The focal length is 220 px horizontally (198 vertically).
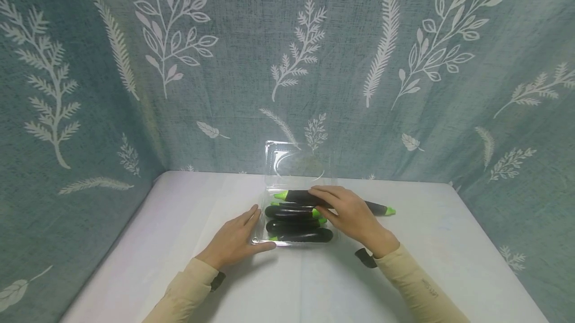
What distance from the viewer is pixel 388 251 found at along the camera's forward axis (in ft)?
1.29

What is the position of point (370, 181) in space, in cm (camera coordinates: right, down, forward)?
(25.9, 7.5, 74.1)

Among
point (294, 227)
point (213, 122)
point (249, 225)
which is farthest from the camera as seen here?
point (213, 122)

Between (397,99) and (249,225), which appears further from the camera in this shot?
(397,99)

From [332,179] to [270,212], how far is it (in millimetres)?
255

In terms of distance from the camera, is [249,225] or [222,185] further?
[222,185]

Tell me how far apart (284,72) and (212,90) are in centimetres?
20.8

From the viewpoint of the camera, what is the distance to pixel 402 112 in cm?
62.0

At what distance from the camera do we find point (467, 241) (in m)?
0.58

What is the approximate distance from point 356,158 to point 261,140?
31.3 cm

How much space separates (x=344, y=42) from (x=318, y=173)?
42.4 cm

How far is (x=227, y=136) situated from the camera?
68.1 centimetres

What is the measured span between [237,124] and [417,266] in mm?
578

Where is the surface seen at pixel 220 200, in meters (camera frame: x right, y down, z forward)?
(-0.227, 0.133, 0.665)

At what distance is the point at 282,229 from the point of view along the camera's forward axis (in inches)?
22.51

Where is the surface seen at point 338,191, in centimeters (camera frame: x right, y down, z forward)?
(9.2, 7.1, 45.9)

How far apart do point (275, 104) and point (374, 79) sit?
27.5cm

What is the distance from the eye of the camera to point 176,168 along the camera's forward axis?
2.463ft

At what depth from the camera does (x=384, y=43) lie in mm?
515

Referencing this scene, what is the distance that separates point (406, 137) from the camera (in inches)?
26.07

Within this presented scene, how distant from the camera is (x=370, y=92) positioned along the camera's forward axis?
23.15 inches

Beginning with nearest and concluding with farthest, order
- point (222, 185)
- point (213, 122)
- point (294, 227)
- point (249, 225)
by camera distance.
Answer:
point (249, 225) → point (294, 227) → point (213, 122) → point (222, 185)
